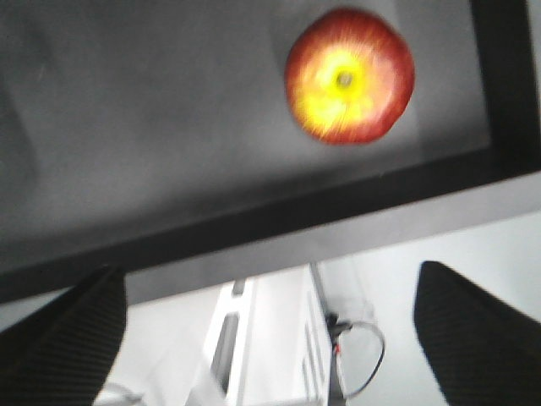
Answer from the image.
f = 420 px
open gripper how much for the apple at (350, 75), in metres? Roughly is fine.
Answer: 0.07 m
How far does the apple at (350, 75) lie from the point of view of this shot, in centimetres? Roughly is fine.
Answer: 21 cm
